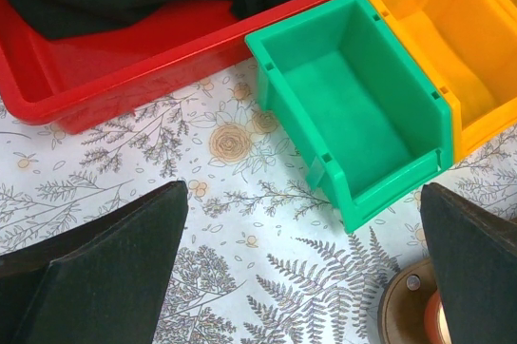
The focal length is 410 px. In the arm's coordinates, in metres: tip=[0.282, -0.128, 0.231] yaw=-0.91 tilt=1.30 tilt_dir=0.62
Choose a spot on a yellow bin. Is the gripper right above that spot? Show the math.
Yellow bin: at (481, 53)
Where the gripper would land: (275, 266)
Offset right in the image ≈ 0.208 m
Offset up in the image ≈ 0.215 m
Image right, in the arm's axes = (cos(yaw), sin(yaw)) = (cos(-0.91), sin(-0.91)) = (0.614, -0.790)
Image up, in the arm's axes = (-sin(yaw), cos(yaw)) = (0.790, 0.614)
Move = offset right * image right + offset up * image up = 0.208 * (0.614, -0.790) + 0.215 * (0.790, 0.614) = (0.298, -0.032) m
Goal = tip + move = (0.282, -0.128) + (0.298, -0.032) = (0.580, -0.160) m
Length of the move = sqrt(0.298^2 + (-0.032)^2) = 0.300 m
Lined up (within 0.02 m)? 0.300 >= 0.02, so no
